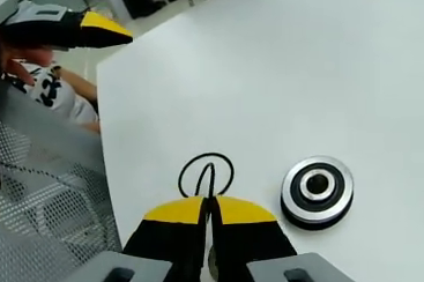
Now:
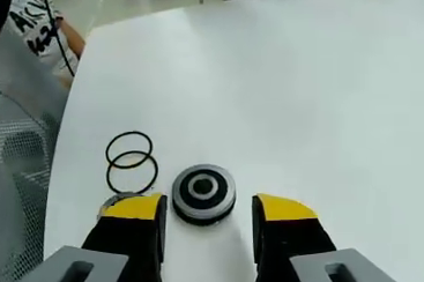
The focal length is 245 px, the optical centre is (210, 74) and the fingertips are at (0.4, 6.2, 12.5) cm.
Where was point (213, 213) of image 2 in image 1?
[330, 214]
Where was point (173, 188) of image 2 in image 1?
[281, 189]
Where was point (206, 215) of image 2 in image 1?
[320, 218]
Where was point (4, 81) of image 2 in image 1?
[20, 152]
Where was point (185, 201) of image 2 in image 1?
[297, 204]
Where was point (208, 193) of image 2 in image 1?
[324, 192]
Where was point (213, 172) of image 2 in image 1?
[323, 165]
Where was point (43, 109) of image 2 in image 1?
[72, 162]
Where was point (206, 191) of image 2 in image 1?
[321, 189]
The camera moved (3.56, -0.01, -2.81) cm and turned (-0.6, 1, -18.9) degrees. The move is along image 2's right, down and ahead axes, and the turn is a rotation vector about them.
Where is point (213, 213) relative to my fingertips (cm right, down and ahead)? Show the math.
Match in image 1: (330, 214)
Lens distortion: too large to triangulate
Estimated depth ≈ 13.1 cm
Right of the camera ≈ 0.2 cm
Down from the camera ≈ 8.3 cm
From the fingertips = (right, down, depth) - fingertips = (0.2, 8.3, 13.1) - (0.4, 6.2, 12.5) = (-0.2, 2.1, 0.6) cm
Between the fingers? no
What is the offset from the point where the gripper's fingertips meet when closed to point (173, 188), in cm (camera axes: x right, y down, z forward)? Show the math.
Match in image 1: (281, 189)
Lens distortion: too large to triangulate
Estimated depth ≈ 14.6 cm
Right of the camera ≈ -2.4 cm
Down from the camera ≈ 7.4 cm
From the fingertips = (right, down, depth) - fingertips = (-2.4, 7.4, 14.6) - (0.4, 6.2, 12.5) = (-2.8, 1.2, 2.1) cm
Between the fingers? no
